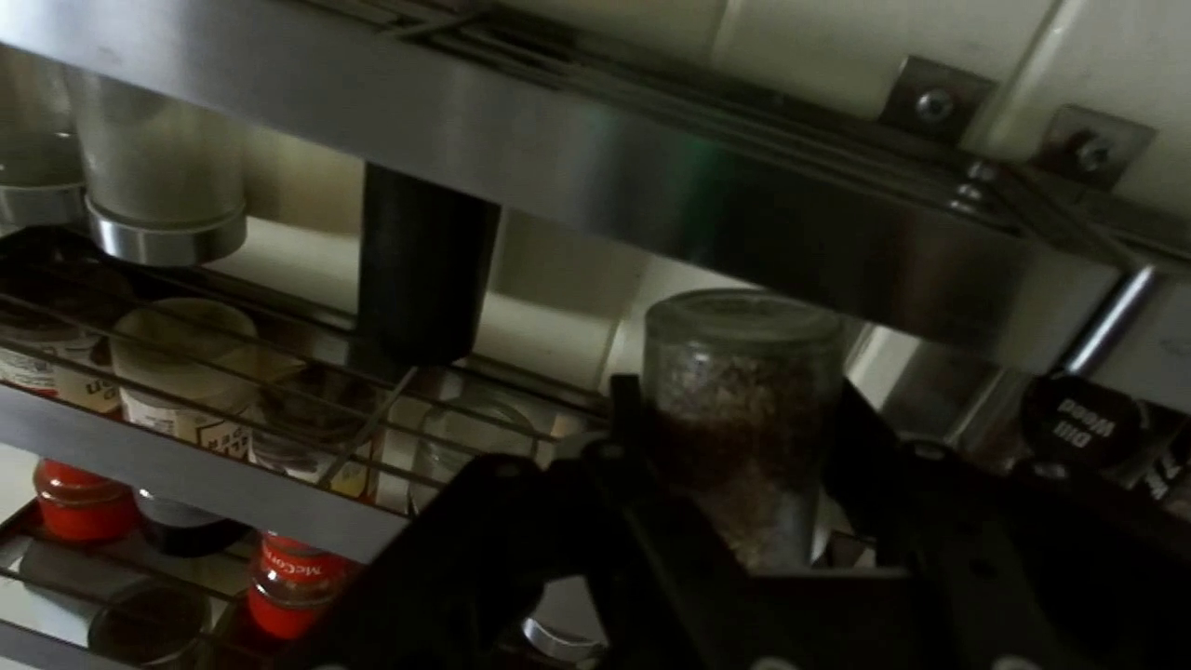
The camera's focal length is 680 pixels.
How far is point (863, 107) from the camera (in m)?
0.195
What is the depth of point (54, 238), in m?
0.263
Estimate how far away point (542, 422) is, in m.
0.253
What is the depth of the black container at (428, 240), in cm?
19.1
